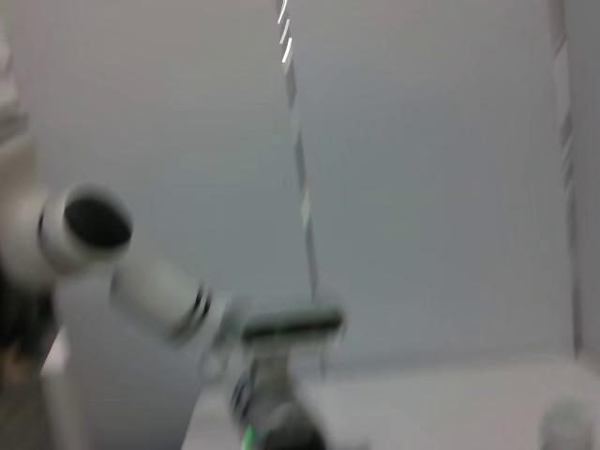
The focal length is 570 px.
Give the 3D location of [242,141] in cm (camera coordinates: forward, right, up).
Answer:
(61.0, -6.9, 9.2)

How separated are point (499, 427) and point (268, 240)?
29.9cm

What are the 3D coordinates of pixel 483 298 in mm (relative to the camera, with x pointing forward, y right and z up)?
(654, 203, -83)

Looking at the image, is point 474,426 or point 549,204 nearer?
point 474,426

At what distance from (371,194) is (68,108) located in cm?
33.5

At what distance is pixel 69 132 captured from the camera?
1.993 feet

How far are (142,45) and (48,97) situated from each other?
0.113 meters

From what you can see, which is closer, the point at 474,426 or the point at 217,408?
the point at 474,426

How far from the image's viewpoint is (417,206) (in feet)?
2.062

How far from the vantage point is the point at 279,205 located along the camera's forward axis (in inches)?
24.60

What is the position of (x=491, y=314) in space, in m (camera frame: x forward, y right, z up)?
(0.659, 0.214, -0.102)

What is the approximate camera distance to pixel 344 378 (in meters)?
0.661

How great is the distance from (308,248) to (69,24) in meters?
0.340

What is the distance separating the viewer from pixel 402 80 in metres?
0.601

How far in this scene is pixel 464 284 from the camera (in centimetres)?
65.0

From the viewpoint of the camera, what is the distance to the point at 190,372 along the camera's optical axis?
26.30 inches

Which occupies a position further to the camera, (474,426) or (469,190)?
(469,190)

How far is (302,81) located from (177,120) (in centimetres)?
13.9

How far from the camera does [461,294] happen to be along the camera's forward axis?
0.653m

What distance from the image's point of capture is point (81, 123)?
0.606m

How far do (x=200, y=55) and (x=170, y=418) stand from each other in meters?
0.417
